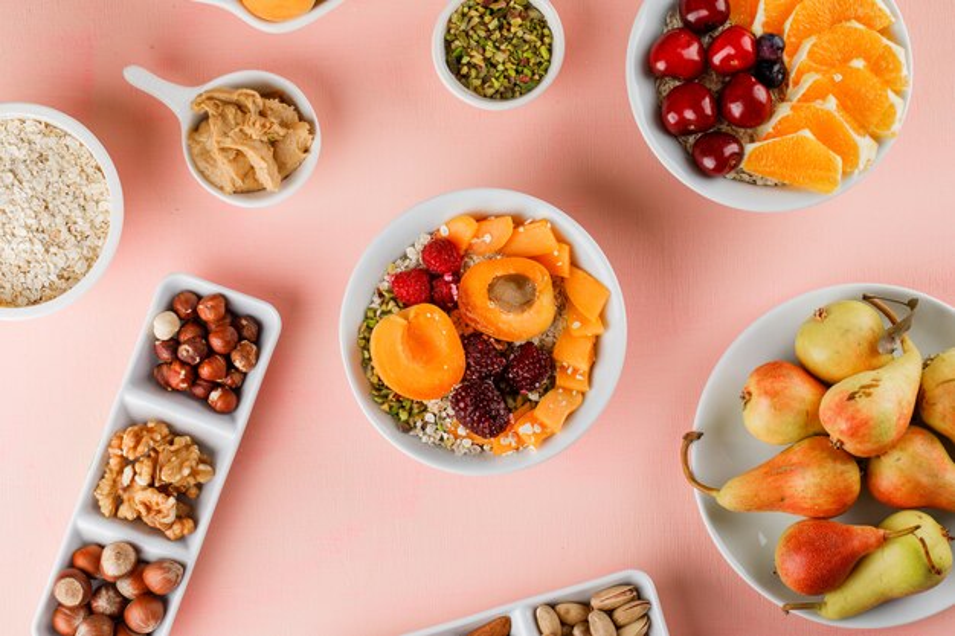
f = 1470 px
Question: Tell me the distance from the camera to the pear at (789, 481).
Answer: About 68.9 centimeters.

Question: How far away does the white serving dish at (434, 221) sit from the point where this was shot?
Answer: The white serving dish at (434, 221) sits about 73.9 centimeters away.

Question: How far is the cherry at (678, 55) from me, looking through this camera?
Answer: I'd estimate 71.3 centimeters.

Question: Let me know the depth of the orange slice at (850, 52).
Answer: It's about 70.1 centimeters away.

Question: Guess how far the spot at (221, 116) is from the lens.
Answer: Approximately 73.0 centimeters.

Question: how far the white serving dish at (434, 221) from the pear at (789, 481)
Answer: Just about 21.5 centimeters.

